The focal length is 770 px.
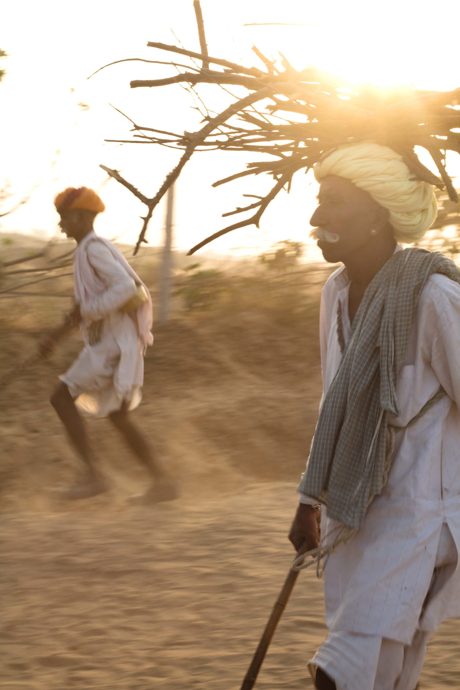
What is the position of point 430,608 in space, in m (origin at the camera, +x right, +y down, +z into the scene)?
(0.55, 0.72, 2.12)

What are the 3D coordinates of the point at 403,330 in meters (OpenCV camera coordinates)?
(0.47, -0.04, 2.11)

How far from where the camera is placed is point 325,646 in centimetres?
214

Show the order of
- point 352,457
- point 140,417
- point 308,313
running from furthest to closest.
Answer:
point 308,313, point 140,417, point 352,457

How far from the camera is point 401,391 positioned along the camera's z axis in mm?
2158

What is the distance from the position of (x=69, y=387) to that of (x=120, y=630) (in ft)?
6.18

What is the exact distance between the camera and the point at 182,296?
29.3ft

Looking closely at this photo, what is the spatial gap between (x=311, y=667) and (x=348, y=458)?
23.6 inches

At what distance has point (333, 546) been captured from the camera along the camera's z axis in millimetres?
2229

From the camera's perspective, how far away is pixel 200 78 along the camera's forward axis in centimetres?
217

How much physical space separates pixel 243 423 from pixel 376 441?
5.28m

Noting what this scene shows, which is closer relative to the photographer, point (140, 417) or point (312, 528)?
point (312, 528)

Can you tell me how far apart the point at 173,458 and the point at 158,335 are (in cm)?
224

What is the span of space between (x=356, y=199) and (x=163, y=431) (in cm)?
509

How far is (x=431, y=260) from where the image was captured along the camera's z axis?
2.19m

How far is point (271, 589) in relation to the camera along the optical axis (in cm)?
379

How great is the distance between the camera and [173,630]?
11.0 feet

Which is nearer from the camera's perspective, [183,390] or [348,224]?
[348,224]

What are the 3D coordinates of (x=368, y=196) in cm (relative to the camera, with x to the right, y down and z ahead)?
(41, -44, 229)

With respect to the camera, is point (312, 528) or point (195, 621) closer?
point (312, 528)

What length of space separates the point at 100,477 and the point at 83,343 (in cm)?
353

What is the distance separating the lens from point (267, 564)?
4.06 metres

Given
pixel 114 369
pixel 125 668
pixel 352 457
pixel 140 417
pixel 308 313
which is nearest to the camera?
pixel 352 457
